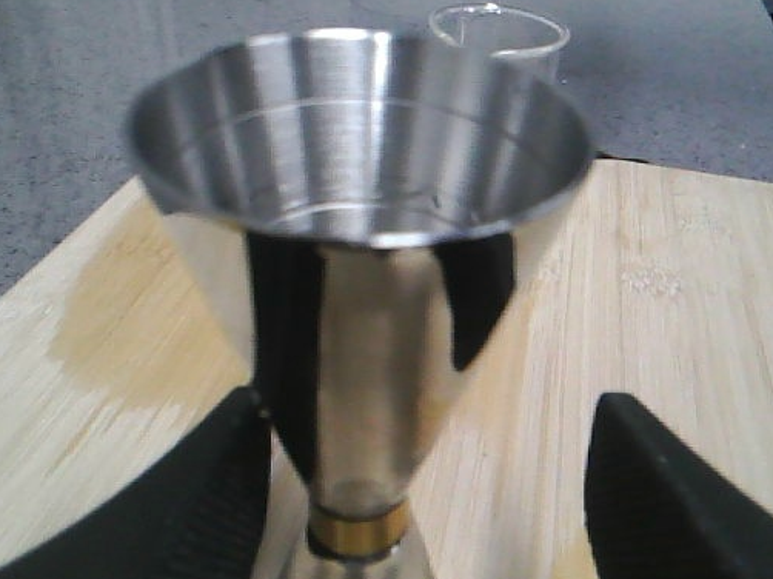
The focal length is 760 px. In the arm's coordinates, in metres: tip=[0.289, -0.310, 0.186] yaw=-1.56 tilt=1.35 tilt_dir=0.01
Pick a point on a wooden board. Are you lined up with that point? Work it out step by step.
Wooden board: at (758, 310)
Spot straight below the gripper: (425, 542)
Offset right in the picture: about 0.107 m
Offset up in the picture: about 0.111 m
Picture right, in the arm's axes = (cos(yaw), sin(yaw)) = (cos(-1.56), sin(-1.56)) = (0.011, -1.000)
Picture up, in the arm's axes = (-sin(yaw), cos(yaw)) = (1.000, 0.011)
Move = offset right * picture right + offset up * picture up = 0.107 * (0.011, -1.000) + 0.111 * (1.000, 0.011) = (0.112, -0.106) m
Goal = tip + move = (0.289, -0.310) + (0.112, -0.106) = (0.401, -0.416) m
Length of the move = sqrt(0.112^2 + (-0.106)^2) = 0.154 m
Lined up (within 0.02 m)? 0.154 >= 0.02, so no
